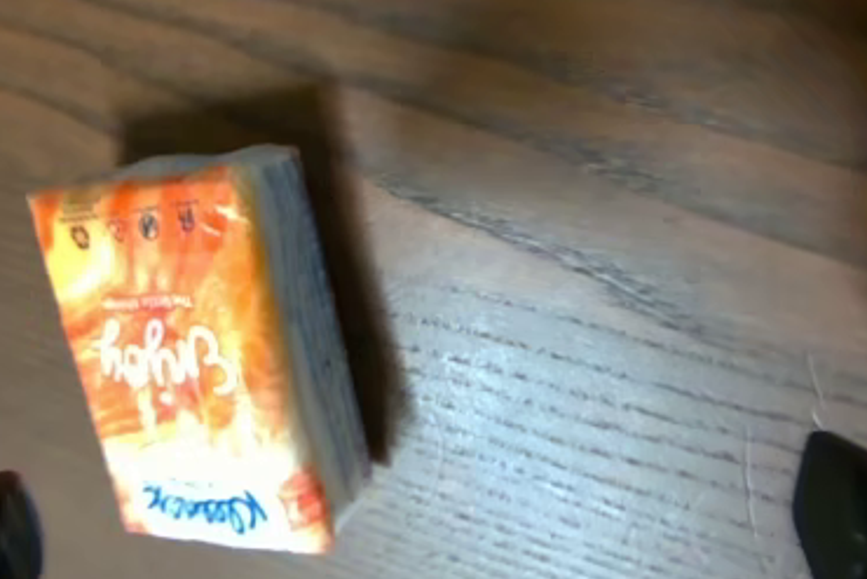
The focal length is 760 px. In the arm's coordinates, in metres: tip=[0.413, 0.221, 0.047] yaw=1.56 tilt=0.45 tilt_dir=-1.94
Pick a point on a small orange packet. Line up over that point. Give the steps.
Small orange packet: pixel (179, 244)
Where the gripper would land: (514, 360)
Gap right in the picture ~ -0.052 m
Gap up in the picture ~ 0.023 m
Picture right, in the arm's axes = (cos(yaw), sin(yaw)) = (cos(1.56), sin(1.56)) = (0.011, 1.000)
Picture up, in the arm's axes = (-sin(yaw), cos(yaw)) = (-1.000, 0.011)
Move = gap right * picture right + gap up * picture up = -0.052 * (0.011, 1.000) + 0.023 * (-1.000, 0.011) = (-0.024, -0.052) m
Goal = tip + move = (0.413, 0.221) + (-0.024, -0.052) = (0.389, 0.169) m
Distance to move = sqrt((-0.024)**2 + (-0.052)**2) = 0.057 m
Lined up before the move (within 0.02 m)? 0.057 >= 0.02, so no
